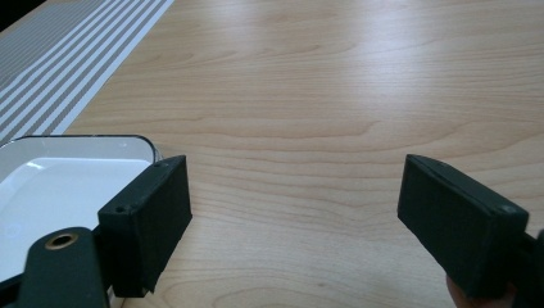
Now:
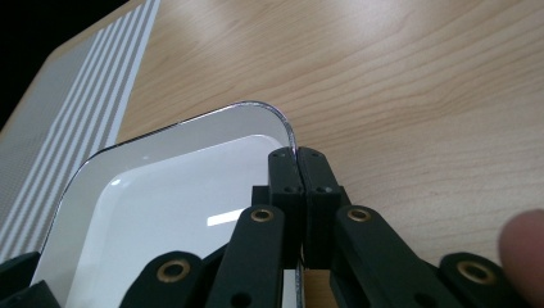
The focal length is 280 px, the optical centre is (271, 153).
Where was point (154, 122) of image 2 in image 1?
[117, 119]
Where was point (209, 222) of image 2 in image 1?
hidden
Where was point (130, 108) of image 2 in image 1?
[102, 93]
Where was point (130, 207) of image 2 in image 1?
[53, 201]
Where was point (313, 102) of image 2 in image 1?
[261, 169]
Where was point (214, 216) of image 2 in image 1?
hidden
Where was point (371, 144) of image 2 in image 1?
[290, 236]
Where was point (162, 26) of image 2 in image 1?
[168, 21]
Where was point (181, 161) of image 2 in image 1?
[120, 175]
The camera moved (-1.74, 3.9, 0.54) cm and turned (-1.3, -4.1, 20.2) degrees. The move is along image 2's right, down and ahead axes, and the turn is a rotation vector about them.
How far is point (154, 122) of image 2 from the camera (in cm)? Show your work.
Match in image 1: (117, 119)
Lens distortion: small
With the camera's turn undone = (117, 119) rotated by (1.3, 4.1, -20.2) degrees = (138, 164)
Shift in y = 164 - 122 = 42 px
Pixels from centre = 164 - 153 = 11 px
Depth = (focal length · move down - pixels from centre · move ahead) / shift = (280 · 3.9 - 11 · 0.54) / 42 = (1092 - 5.94) / 42 = 1086.06 / 42 = 25.9 cm
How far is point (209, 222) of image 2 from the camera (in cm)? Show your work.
Match in image 1: hidden, so can't triangulate
Estimated depth ≈ 16.5 cm
